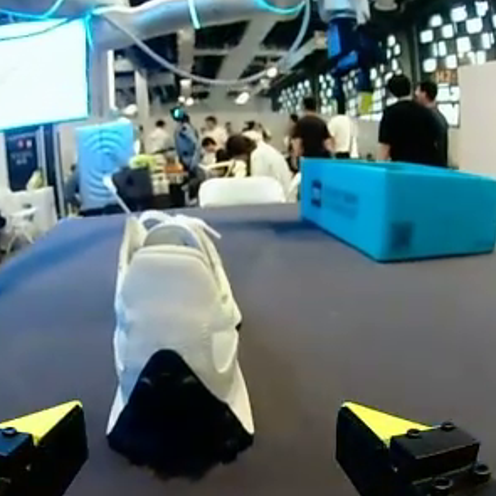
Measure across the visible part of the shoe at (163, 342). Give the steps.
Actual size ≈ 6.6 cm
Edge pixels: (114, 340), (237, 346)
Size in the image = √((237 - 114)² + (346 - 340)²) = 123 px
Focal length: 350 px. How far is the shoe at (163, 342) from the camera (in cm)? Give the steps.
Distance from the camera = focal length · actual size / size in the image = 350 · 6.6 / 123 = 18.8 cm
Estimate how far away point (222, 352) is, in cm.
18.0
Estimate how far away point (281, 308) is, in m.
0.380
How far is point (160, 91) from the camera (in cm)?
652.8
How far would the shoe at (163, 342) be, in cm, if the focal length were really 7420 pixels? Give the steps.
Distance from the camera = focal length · actual size / size in the image = 7420 · 6.6 / 123 = 398.1 cm
